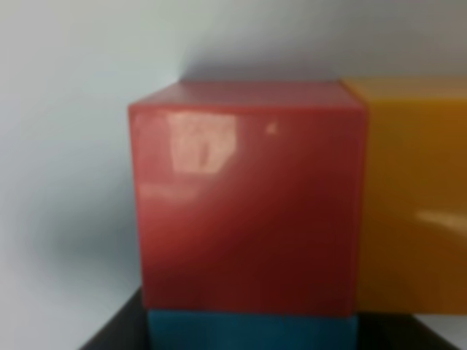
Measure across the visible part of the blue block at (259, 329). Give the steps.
Physical size ≈ 4.1 cm
Endpoints: (149, 329), (357, 329)
Size in the image = 357 - 149 = 208 px
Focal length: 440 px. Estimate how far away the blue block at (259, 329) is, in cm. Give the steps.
Depth = focal length · physical size / size in the image = 440 · 4.1 / 208 = 8.7 cm
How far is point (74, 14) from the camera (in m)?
0.108
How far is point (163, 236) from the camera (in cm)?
8.3
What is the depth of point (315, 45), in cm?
10.6
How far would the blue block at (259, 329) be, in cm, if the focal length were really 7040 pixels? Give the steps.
Depth = focal length · physical size / size in the image = 7040 · 4.1 / 208 = 138.8 cm
